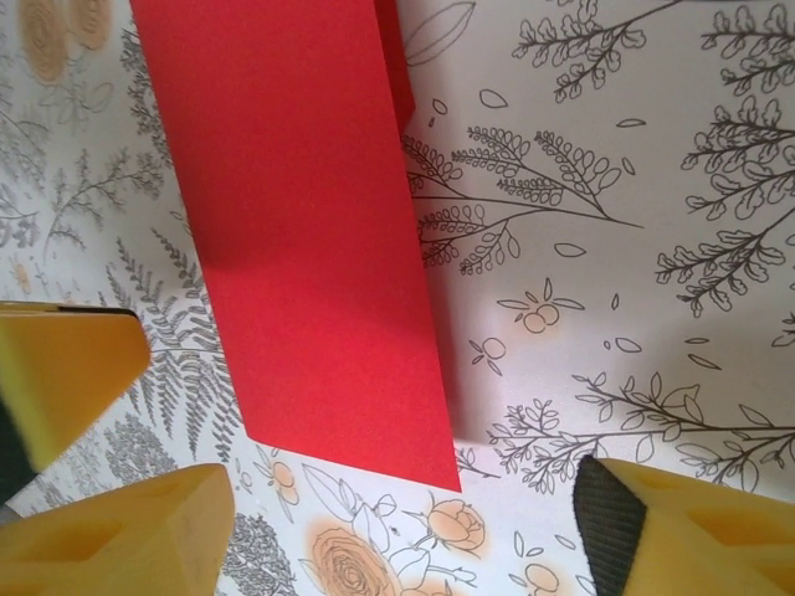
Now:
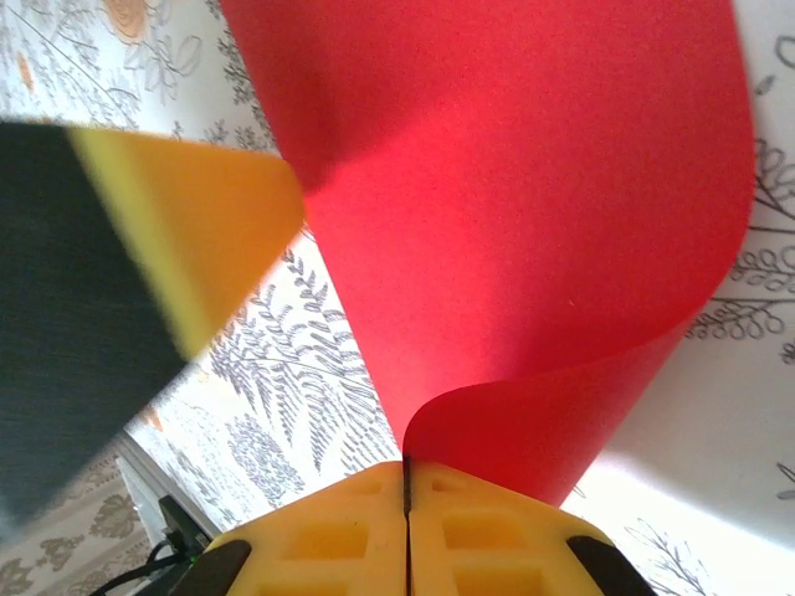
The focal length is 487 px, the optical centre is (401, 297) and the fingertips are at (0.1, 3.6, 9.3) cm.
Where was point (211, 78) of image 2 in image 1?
[119, 115]
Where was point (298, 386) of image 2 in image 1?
[178, 371]
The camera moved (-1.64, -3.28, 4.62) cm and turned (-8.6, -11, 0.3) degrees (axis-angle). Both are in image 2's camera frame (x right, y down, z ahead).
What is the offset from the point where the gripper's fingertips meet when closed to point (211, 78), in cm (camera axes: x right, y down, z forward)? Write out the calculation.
Same point in image 1: (119, 115)
Lens distortion: small
Corrected for the turn = (119, 115) rotated by (8.6, 11, -0.3) degrees = (218, 48)
Disparity in y = 48 - 78 = -30 px
Pixels from centre = 48 - 297 = -249 px
Depth = (focal length * move down - pixels from centre * move ahead) / disparity = (487 * (-3.28) - (-249) * 4.62) / (-30) = (-1597.36 - (-1150.38)) / (-30) = -446.98 / (-30) = 14.9 cm
Right of the camera = (x - centre x) * depth / focal length = (211 - 401) * 14.9 / 487 = -5.8 cm
Down from the camera = (y - centre y) * depth / focal length = (78 - 297) * 14.9 / 487 = -6.7 cm
Offset = (right, down, depth) - fingertips = (-5.8, -6.7, 14.9) - (0.1, 3.6, 9.3) = (-5.9, -10.3, 5.6) cm
Between the fingers? no
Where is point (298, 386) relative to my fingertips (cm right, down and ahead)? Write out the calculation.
Same point in image 1: (178, 371)
Lens distortion: small
Corrected for the turn = (178, 371) rotated by (8.6, 11, -0.3) degrees = (285, 296)
Disparity in y = 296 - 386 = -90 px
Pixels from centre = 296 - 297 = -1 px
Depth = (focal length * move down - pixels from centre * move ahead) / disparity = (487 * (-3.28) - (-1) * 4.62) / (-90) = (-1597.36 - (-4.62)) / (-90) = -1592.74 / (-90) = 17.7 cm
Right of the camera = (x - centre x) * depth / focal length = (298 - 401) * 17.7 / 487 = -3.7 cm
Down from the camera = (y - centre y) * depth / focal length = (386 - 297) * 17.7 / 487 = 3.2 cm
Offset = (right, down, depth) - fingertips = (-3.7, 3.2, 17.7) - (0.1, 3.6, 9.3) = (-3.8, -0.4, 8.4) cm
Between the fingers? no
